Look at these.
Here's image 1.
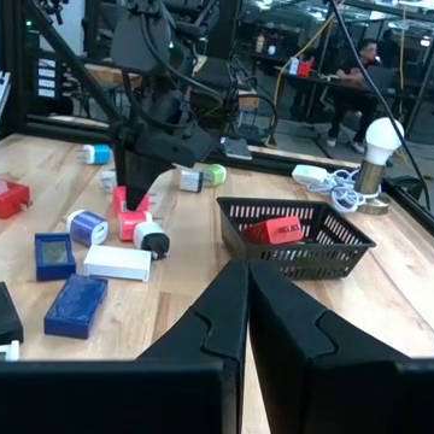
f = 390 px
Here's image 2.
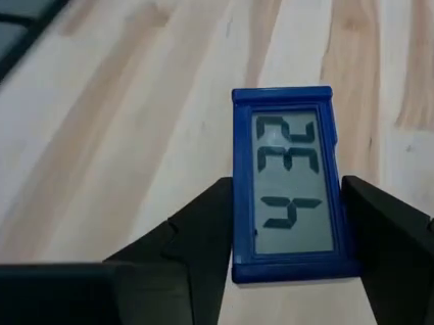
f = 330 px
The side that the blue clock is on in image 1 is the left.
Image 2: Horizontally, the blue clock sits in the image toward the right.
